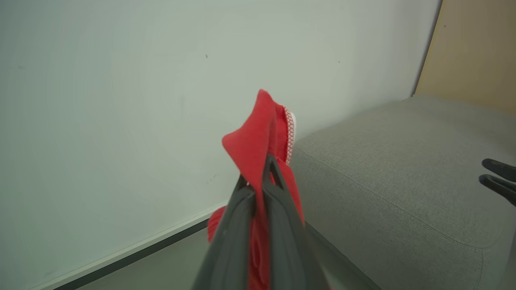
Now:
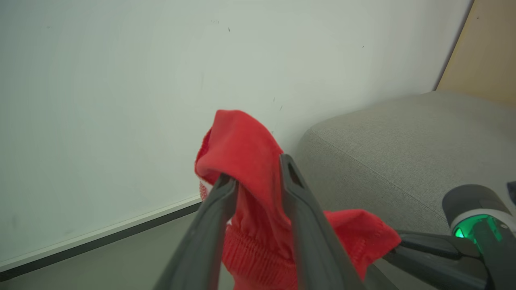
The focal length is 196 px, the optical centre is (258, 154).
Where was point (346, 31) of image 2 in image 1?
[321, 48]
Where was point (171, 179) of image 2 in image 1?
[159, 206]
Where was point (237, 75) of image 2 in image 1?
[218, 98]
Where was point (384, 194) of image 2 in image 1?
[371, 206]
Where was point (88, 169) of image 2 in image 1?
[71, 204]
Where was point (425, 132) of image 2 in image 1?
[404, 140]
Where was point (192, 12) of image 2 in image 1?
[168, 43]
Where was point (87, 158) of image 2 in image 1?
[69, 193]
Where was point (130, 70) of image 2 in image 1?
[110, 103]
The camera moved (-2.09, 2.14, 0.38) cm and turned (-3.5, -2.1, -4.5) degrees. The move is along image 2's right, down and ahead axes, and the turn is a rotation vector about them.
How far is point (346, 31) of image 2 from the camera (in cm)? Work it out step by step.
Match in image 1: (321, 48)
Lens distortion: small
With the camera's turn undone = (321, 48) rotated by (3.5, 2.1, 4.5) degrees = (340, 36)
Shift in x = 340 - 346 = -6 px, too small to triangulate
Estimated depth: about 66.5 cm
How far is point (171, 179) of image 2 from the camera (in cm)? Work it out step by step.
Match in image 1: (159, 206)
Lens distortion: small
With the camera's turn undone = (159, 206) rotated by (3.5, 2.1, 4.5) degrees = (166, 185)
Shift in y = 185 - 179 = 6 px, too small to triangulate
Estimated depth: about 61.8 cm
